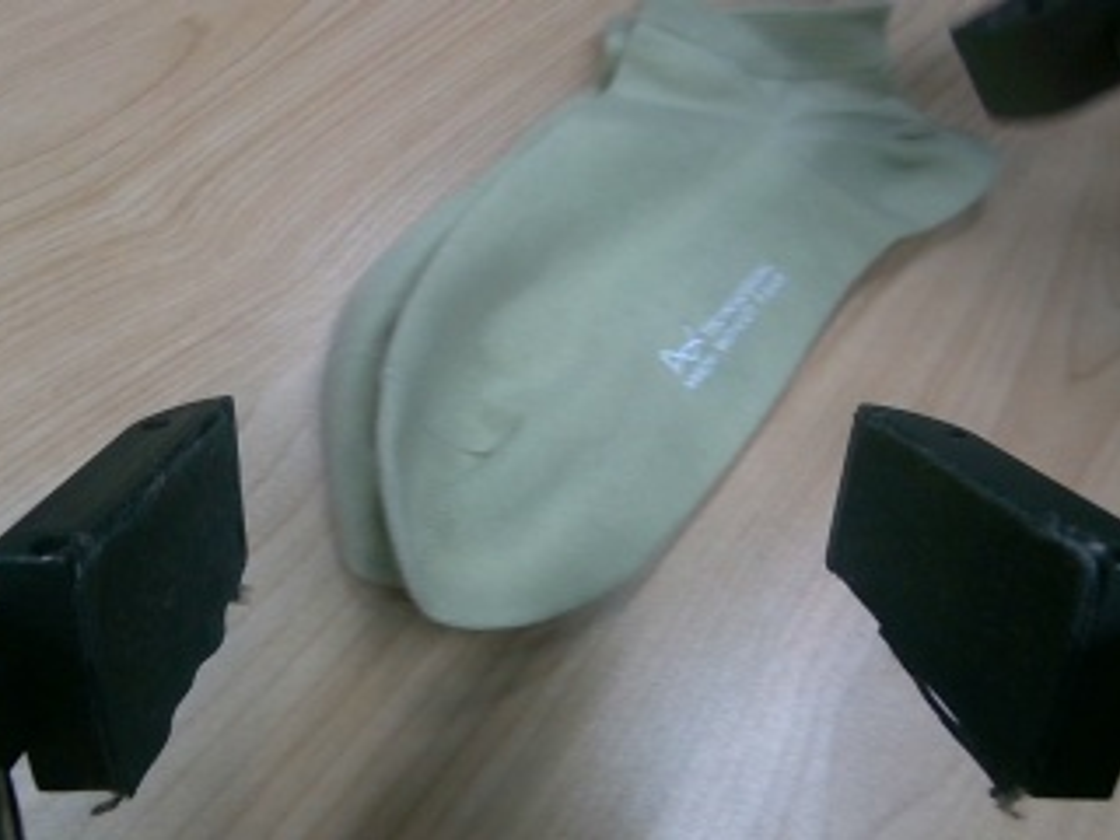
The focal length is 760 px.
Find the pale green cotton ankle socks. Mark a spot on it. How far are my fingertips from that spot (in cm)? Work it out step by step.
Where the fingertips would meet: pixel (538, 464), depth ≈ 11.2 cm
Pale green cotton ankle socks: pixel (617, 330), depth ≈ 16.4 cm
Ahead = object depth - fingertip depth = 16.4 - 11.2 = 5.2 cm
Right of the fingertips ≈ 2.2 cm
Down from the fingertips ≈ -2.6 cm
Distance = √(ahead² + right² + down²) = √(5.2² + 2.2² + (-2.6)²) = 6.2 cm
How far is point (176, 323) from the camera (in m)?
0.16
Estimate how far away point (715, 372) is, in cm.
16.5
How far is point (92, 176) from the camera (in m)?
0.17
